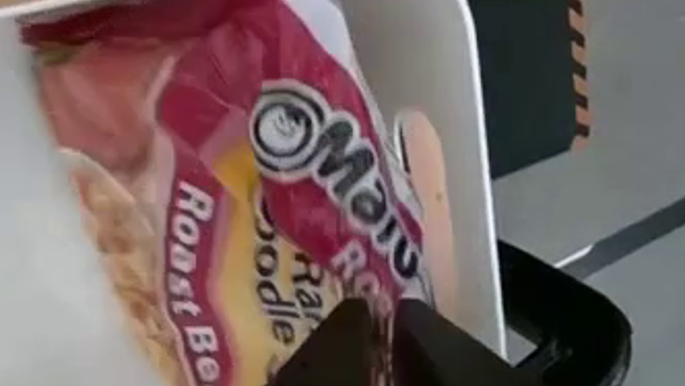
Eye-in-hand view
What offset, measured in the gripper's frame, separates the fingertips from the dark red Roast Beef packet at (250, 232)? Roughly is fine. Answer: About 24 mm left, 9 mm up and 19 mm forward.
